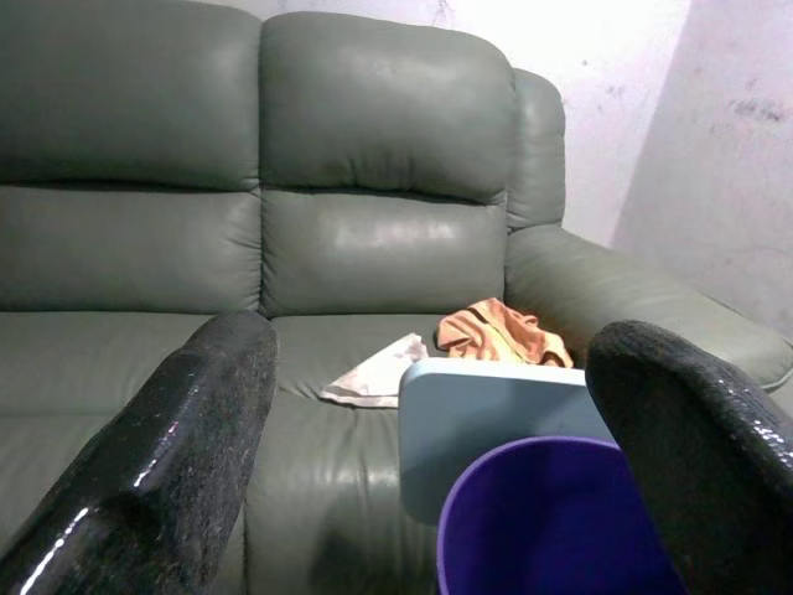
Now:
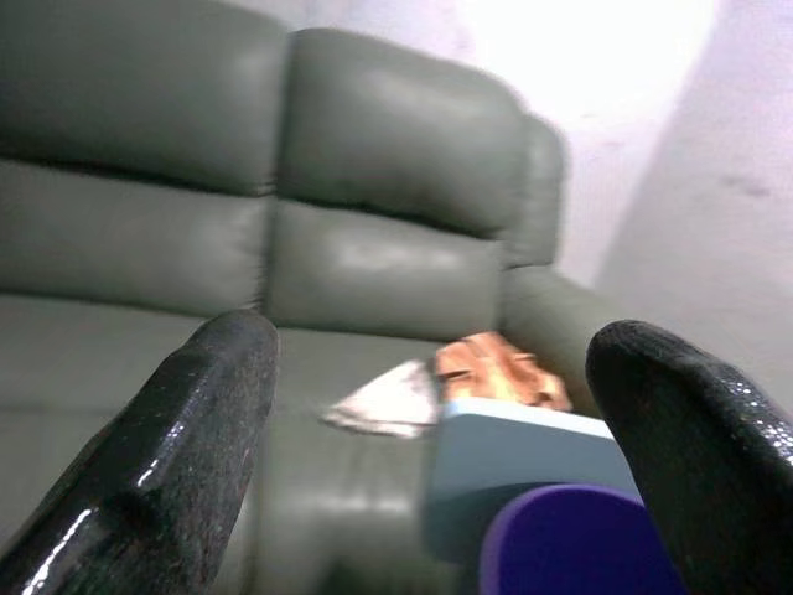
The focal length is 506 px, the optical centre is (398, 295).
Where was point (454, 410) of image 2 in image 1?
[417, 372]
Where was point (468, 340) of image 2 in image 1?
[470, 308]
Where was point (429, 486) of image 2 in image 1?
[403, 451]
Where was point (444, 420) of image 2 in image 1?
[407, 382]
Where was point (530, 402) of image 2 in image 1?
[536, 363]
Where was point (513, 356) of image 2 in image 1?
[515, 319]
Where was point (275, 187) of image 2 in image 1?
[263, 179]
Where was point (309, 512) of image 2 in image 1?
[303, 488]
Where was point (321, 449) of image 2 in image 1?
[317, 427]
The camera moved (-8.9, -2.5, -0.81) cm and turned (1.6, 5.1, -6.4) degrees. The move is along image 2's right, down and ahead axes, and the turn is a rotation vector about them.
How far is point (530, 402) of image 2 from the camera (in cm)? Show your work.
In image 1: (536, 363)
Lens distortion: small
With the camera's turn undone = (536, 363) rotated by (-1.6, -5.1, 6.4) degrees = (480, 388)
Parallax in x = 480 − 530 = -50 px
Pixels from centre = 480 − 398 = 82 px
Depth = (focal length × move right − pixels from centre × move ahead) / parallax = (506 × (-8.9) − 82 × (-0.81)) / (-50) = (-4503.4 − (-66.42)) / (-50) = -4436.98 / (-50) = 88.7 cm
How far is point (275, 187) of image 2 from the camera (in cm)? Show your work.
In image 1: (263, 179)
Lens distortion: small
With the camera's turn undone = (263, 179) rotated by (-1.6, -5.1, 6.4) degrees = (228, 174)
Parallax in x = 228 − 275 = -47 px
Pixels from centre = 228 − 398 = -170 px
Depth = (focal length × move right − pixels from centre × move ahead) / parallax = (506 × (-8.9) − (-170) × (-0.81)) / (-47) = (-4503.4 − 137.7) / (-47) = -4641.1 / (-47) = 98.7 cm
